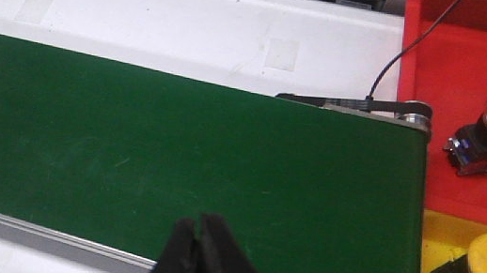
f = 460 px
Query: How far are the gripper fingertips from the long green conveyor belt @ [97, 149]?
Options: 425 mm | 234 mm
Result: 234 mm
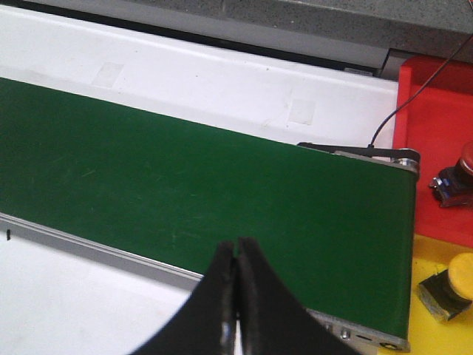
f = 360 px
Query: How far are the gripper fingertips from the yellow button @ [460, 268]?
Options: 526 mm | 241 mm | 356 mm
Result: 241 mm
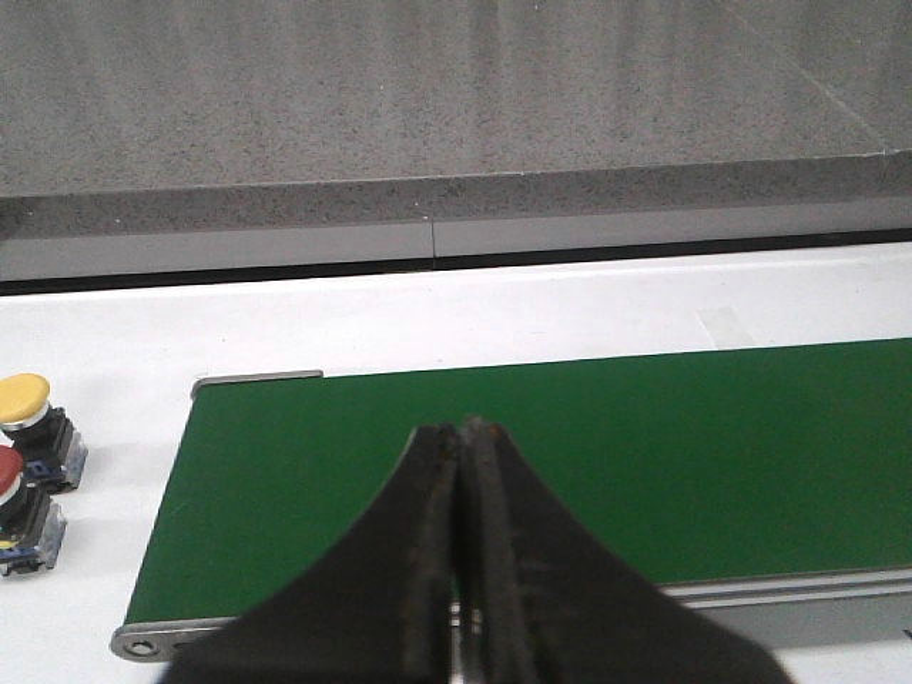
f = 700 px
Query: How far are the gripper fingertips from the red button @ [10, 462]?
Options: 634 mm | 358 mm
Result: 358 mm
